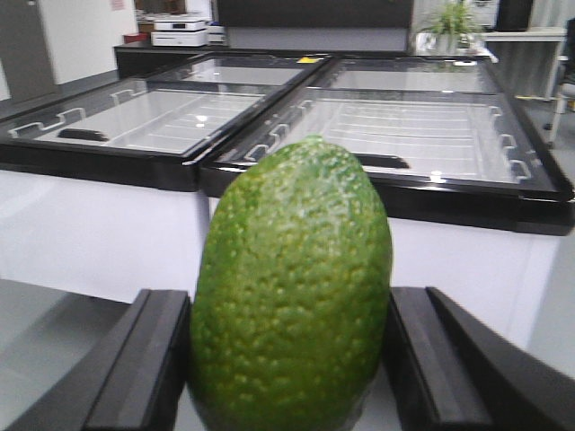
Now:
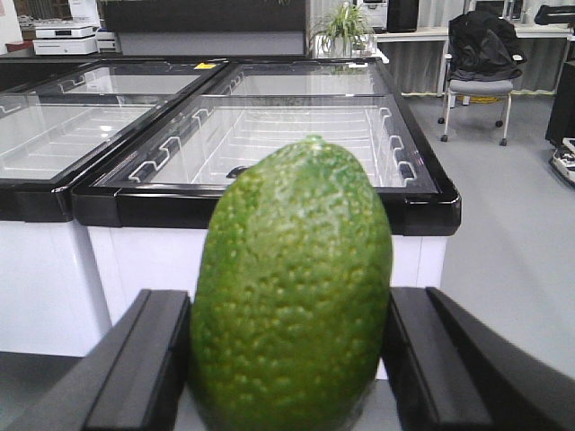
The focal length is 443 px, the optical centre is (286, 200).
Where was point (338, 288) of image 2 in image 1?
moved
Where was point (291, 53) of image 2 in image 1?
[392, 49]
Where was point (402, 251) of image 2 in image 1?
[509, 248]
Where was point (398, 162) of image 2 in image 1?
[509, 161]
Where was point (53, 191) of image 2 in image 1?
[183, 164]
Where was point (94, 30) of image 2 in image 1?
[206, 24]
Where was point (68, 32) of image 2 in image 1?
[183, 25]
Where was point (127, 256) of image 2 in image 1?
hidden
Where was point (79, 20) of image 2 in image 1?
[193, 14]
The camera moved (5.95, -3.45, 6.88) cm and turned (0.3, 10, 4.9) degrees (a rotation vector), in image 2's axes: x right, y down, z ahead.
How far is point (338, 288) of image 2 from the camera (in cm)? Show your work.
Same point in image 1: it moved, so can't triangulate
Estimated depth ≈ 10.1 cm
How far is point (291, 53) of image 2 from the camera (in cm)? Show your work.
Same point in image 1: (392, 49)
Lens distortion: small
With the camera's turn undone = (392, 49) rotated by (-0.3, -10, -4.9) degrees = (300, 50)
Disparity in x = 300 − 291 = 9 px, too small to triangulate
Estimated depth ≈ 304.4 cm
